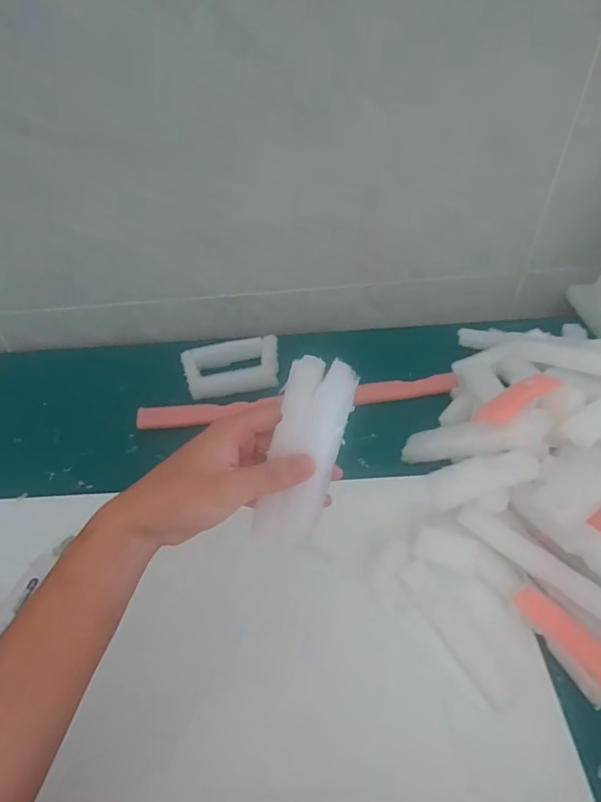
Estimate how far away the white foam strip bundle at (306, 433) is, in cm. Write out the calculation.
Endpoints: (335, 358), (287, 543)
True size ≈ 13.2 cm
Apparent size = √((335 − 287)² + (543 − 358)²) = 191 px
Focal length ≈ 480 px
Depth = focal length × true size ÷ apparent size = 480 × 13.2 ÷ 191 = 33.2 cm
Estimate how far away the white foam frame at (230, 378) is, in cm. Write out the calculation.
Endpoints: (185, 377), (278, 361)
True size ≈ 12.9 cm
Apparent size = √((278 − 185)² + (377 − 361)²) = 94 px
Depth = focal length × true size ÷ apparent size = 480 × 12.9 ÷ 94 = 65.9 cm
